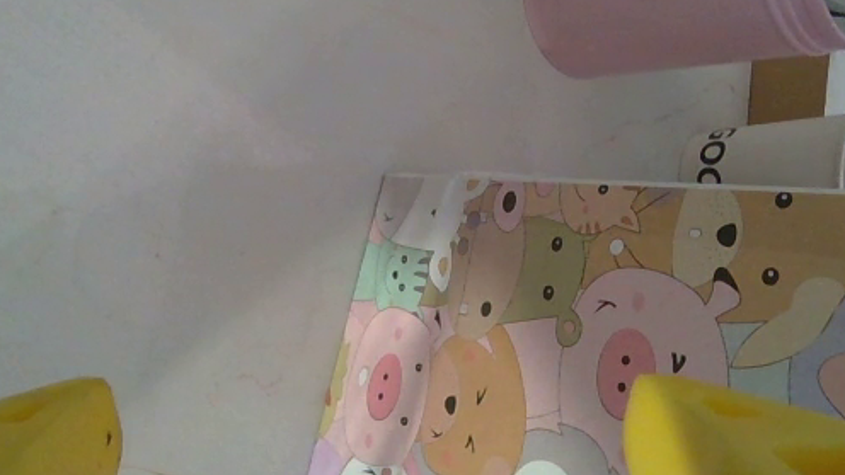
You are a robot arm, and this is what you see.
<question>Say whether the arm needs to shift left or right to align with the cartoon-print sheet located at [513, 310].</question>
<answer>right</answer>
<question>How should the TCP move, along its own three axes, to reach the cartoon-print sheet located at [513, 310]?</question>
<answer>0.054 m to the right / 0.085 m down / 0.130 m forward</answer>
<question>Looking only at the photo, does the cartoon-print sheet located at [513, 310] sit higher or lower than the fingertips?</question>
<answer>Higher</answer>
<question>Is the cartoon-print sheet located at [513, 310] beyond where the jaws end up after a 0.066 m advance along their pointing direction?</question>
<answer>Yes</answer>
